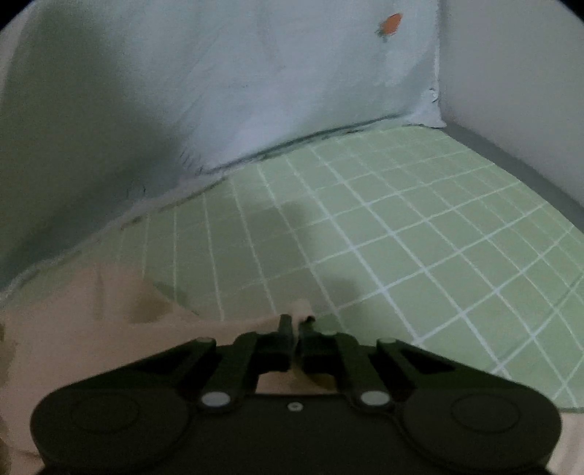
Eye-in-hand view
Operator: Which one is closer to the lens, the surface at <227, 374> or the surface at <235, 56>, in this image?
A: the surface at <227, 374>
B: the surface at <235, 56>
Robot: A
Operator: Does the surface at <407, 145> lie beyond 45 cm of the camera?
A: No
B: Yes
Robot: A
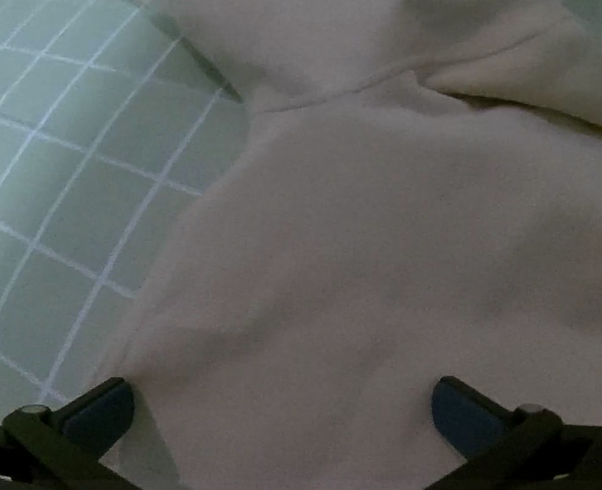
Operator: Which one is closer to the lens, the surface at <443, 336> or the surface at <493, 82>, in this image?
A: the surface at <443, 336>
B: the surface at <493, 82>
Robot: A
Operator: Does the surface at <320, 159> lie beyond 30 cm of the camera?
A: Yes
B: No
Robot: B
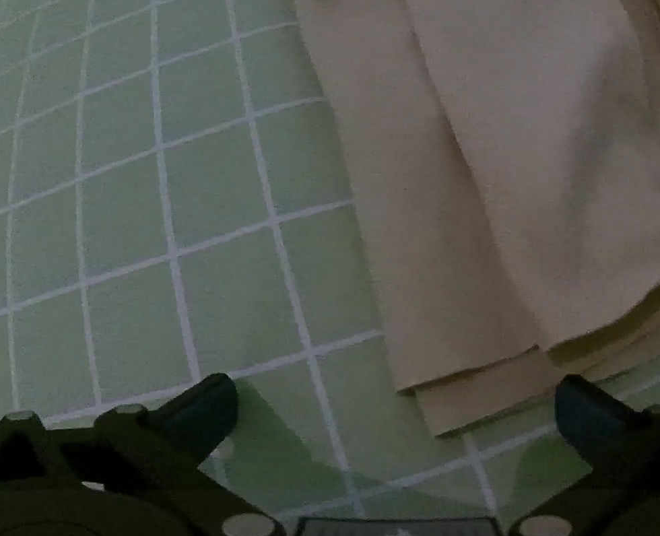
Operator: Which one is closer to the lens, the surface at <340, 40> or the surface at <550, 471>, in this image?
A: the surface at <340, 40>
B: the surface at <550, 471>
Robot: B
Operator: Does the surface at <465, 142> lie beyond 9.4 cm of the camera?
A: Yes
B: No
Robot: A
